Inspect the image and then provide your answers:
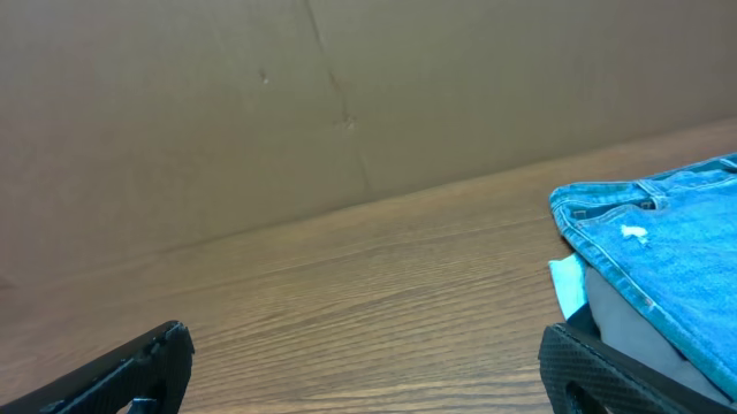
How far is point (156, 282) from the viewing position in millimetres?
619

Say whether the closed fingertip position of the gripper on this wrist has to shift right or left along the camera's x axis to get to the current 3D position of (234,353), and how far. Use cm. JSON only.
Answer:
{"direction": "left", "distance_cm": 14.0}

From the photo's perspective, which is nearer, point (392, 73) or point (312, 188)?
point (392, 73)

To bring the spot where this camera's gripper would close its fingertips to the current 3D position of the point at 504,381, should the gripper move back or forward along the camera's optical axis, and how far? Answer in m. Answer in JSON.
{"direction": "forward", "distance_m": 0.183}

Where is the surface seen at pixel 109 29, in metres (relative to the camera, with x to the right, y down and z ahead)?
(-0.377, -0.260, 0.546)

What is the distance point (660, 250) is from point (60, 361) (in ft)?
2.27

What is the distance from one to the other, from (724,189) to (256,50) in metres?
0.59

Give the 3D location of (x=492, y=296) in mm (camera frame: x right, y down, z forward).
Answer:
(123, 88, 360)

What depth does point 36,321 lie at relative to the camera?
0.63 meters

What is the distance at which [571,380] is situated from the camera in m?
0.08

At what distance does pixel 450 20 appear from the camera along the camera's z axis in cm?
52.0

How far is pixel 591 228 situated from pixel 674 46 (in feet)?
1.17

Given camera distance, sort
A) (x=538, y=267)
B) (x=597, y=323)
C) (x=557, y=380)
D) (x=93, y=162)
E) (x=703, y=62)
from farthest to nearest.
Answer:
(x=93, y=162) > (x=703, y=62) > (x=538, y=267) > (x=597, y=323) > (x=557, y=380)

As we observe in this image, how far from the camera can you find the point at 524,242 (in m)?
0.42

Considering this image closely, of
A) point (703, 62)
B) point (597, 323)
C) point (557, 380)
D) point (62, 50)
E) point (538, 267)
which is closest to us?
point (557, 380)

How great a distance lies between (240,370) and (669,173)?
0.53 metres

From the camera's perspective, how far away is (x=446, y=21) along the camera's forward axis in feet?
1.71

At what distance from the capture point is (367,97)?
22.71 inches

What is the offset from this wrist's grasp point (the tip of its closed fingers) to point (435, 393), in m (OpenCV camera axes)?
(0.055, 0.111, 0.192)

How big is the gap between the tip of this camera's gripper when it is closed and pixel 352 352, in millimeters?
276

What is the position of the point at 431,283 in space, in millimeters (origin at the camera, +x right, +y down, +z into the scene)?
(72, 85, 406)

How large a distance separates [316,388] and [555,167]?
1.499ft

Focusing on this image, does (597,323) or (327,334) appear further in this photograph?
(327,334)

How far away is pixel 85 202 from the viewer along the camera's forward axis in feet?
2.27

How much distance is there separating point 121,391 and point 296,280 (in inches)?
17.13

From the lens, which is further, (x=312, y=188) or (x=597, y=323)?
(x=312, y=188)

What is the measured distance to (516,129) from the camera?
0.58m
